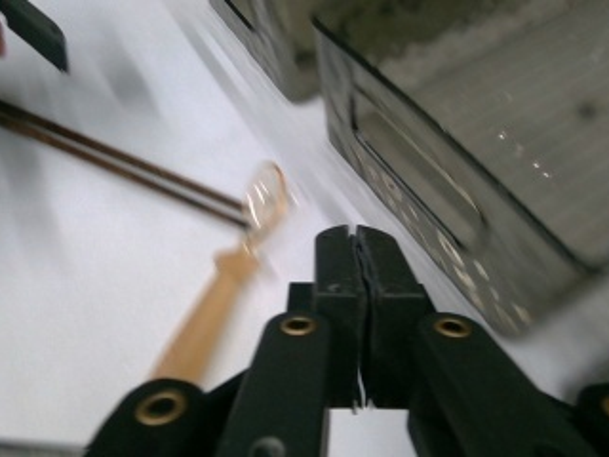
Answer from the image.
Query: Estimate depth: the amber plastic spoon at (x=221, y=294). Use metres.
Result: 0.192 metres
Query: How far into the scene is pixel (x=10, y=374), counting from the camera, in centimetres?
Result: 19.7 centimetres
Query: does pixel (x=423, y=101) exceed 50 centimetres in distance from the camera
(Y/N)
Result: N
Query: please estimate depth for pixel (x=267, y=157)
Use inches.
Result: 9.6 inches
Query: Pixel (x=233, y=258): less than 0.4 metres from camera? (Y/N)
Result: Y
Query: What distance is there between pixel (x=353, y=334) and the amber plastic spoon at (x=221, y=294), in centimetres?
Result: 12.8 centimetres
